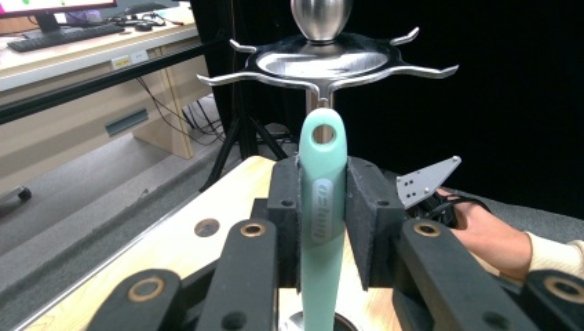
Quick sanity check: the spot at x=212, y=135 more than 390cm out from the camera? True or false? False.
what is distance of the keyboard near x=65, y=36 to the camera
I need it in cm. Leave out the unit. 128.5
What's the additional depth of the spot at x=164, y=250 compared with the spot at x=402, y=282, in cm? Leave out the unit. 47.2
